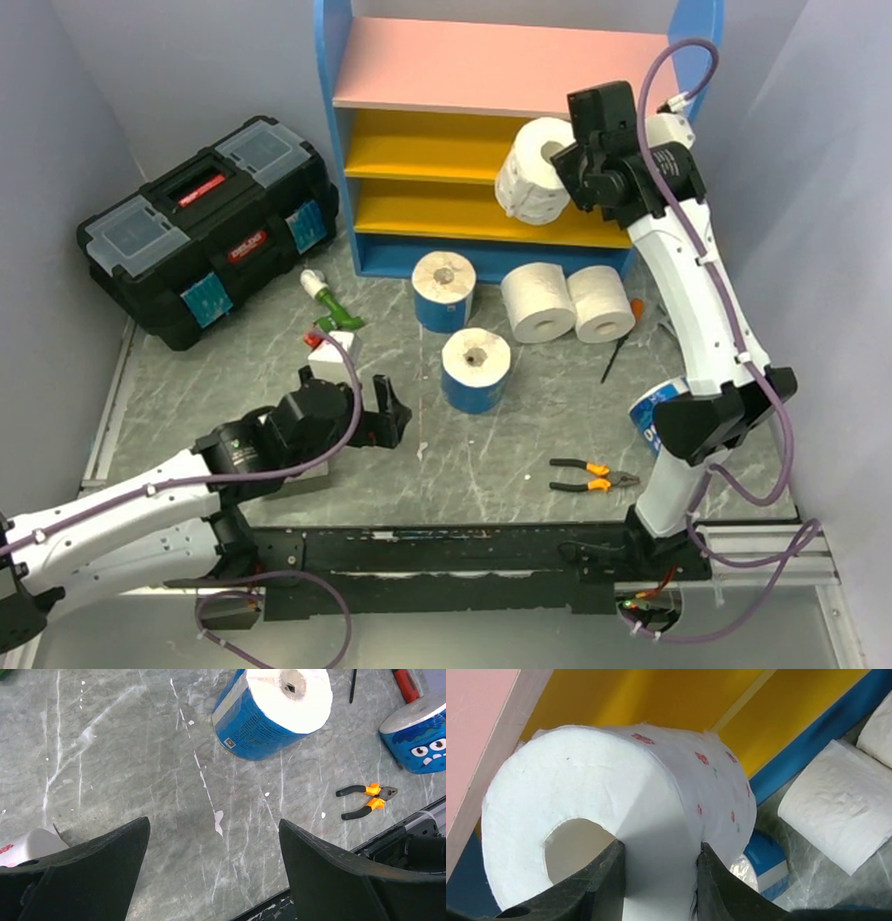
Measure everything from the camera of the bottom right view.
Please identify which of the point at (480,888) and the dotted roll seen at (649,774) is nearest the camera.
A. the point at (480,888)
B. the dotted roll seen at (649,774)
B

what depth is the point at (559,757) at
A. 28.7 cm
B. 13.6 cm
B

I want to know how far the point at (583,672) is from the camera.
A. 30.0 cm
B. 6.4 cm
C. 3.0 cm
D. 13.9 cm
A

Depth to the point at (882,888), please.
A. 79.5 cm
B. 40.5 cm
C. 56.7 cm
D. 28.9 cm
B

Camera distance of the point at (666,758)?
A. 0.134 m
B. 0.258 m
A

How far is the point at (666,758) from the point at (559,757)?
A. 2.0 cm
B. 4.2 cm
B

